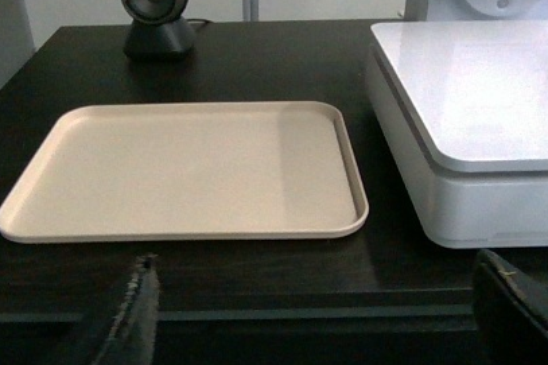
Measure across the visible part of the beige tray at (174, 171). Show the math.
Real size ~ 30.4 cm
Edge pixels: (22, 174), (357, 168)
Apparent size = sqrt((357 - 22)**2 + (174 - 168)**2) = 335 px
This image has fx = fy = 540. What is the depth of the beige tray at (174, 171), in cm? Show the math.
Depth = focal length * real size / apparent size = 540 * 30.4 / 335 = 49.0 cm
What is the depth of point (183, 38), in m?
0.75
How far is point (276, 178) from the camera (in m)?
0.49
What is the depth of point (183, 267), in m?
0.40
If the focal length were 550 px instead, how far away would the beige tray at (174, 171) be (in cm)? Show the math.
Depth = focal length * real size / apparent size = 550 * 30.4 / 335 = 49.9 cm
